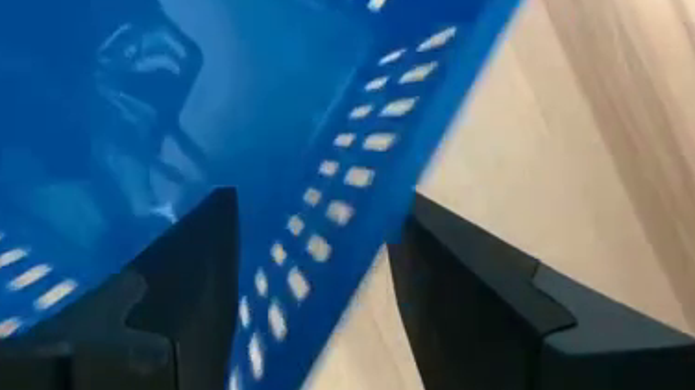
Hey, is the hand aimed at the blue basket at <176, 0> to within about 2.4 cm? no
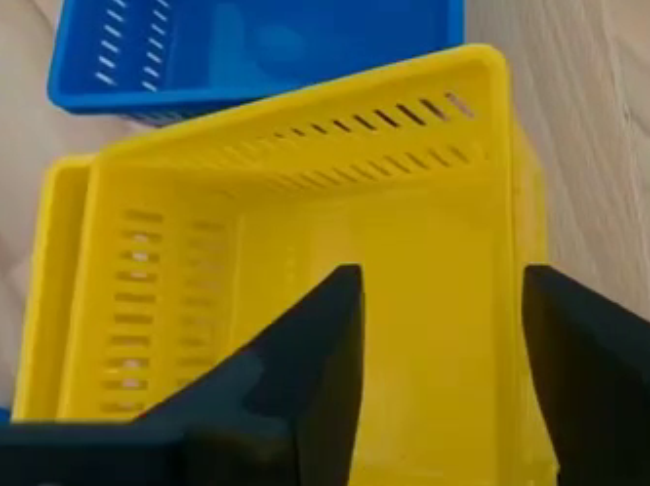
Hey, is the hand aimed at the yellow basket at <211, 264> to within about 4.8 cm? no
